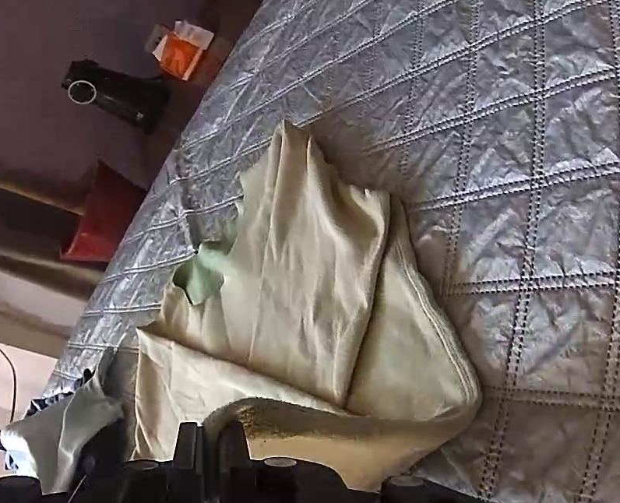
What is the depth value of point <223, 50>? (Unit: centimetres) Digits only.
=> 117.0
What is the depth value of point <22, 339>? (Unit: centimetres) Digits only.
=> 142.5
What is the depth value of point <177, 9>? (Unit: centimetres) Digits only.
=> 145.8
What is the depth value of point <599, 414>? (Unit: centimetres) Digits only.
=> 21.1
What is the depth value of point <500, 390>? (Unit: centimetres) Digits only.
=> 25.5
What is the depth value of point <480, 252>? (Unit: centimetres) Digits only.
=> 29.4
